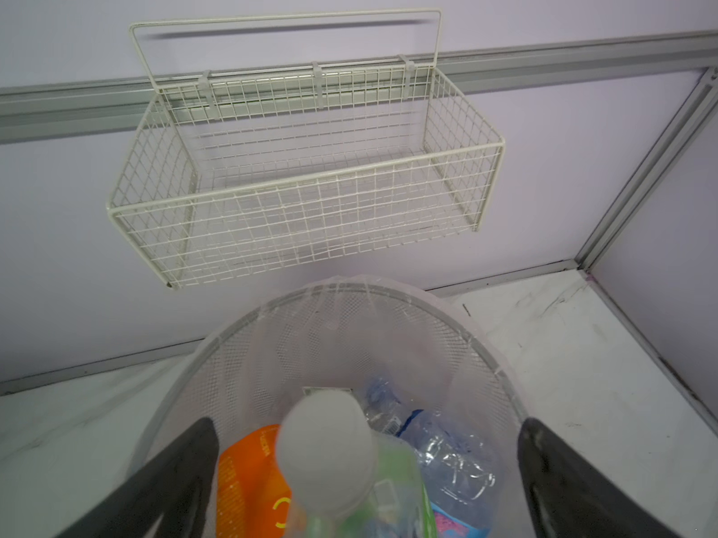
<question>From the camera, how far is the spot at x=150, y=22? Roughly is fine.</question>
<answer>The spot at x=150, y=22 appears at a camera distance of 25 centimetres.</answer>
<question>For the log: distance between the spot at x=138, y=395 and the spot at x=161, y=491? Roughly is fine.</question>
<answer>From the spot at x=138, y=395 to the spot at x=161, y=491 it is 56 centimetres.</answer>
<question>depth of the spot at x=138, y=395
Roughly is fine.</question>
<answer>From the lens, the spot at x=138, y=395 is about 51 centimetres away.</answer>
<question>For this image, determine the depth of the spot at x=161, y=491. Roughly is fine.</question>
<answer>The camera is separated from the spot at x=161, y=491 by 7 centimetres.</answer>
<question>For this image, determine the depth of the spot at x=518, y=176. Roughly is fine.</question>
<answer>The spot at x=518, y=176 lies at roughly 47 centimetres from the camera.</answer>
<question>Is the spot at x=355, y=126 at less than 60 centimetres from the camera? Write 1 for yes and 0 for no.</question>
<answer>1</answer>
